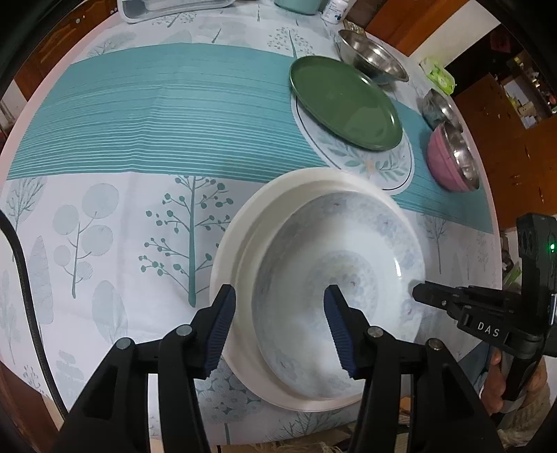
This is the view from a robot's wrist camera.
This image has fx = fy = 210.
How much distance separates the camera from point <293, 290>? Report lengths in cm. Depth: 17 cm.
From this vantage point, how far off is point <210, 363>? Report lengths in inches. It's 3 in away.
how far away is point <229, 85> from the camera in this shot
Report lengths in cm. 20 cm.
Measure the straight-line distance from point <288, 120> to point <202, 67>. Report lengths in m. Looks like 0.13 m.
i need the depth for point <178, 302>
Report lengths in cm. 15 cm, roughly.
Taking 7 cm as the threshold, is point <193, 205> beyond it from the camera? Yes
